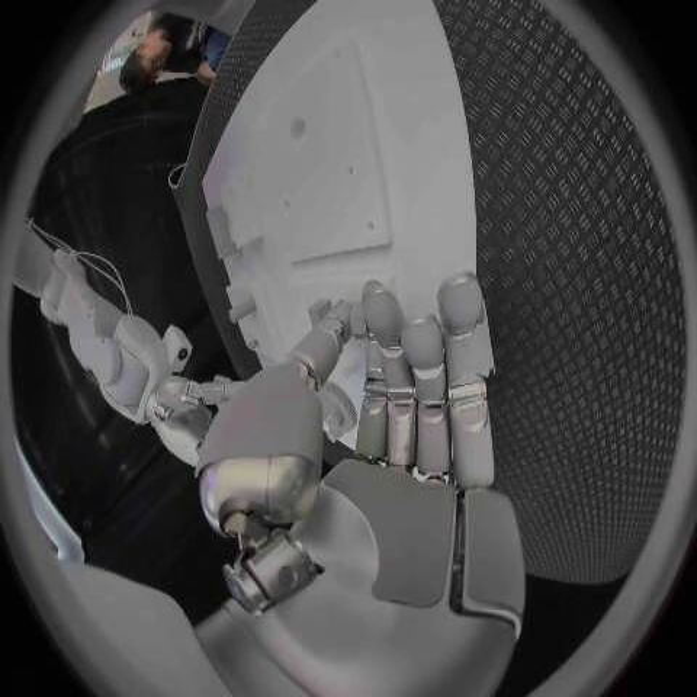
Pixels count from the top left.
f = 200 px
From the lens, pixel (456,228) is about 4 inches away.
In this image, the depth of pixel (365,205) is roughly 4 inches.
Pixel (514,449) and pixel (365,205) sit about 7 inches from each other.
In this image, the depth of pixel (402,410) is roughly 4 inches.
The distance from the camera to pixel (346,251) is 6 inches.
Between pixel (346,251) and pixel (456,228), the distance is 3 inches.
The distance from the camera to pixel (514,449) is 5 inches.
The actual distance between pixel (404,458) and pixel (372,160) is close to 5 inches.
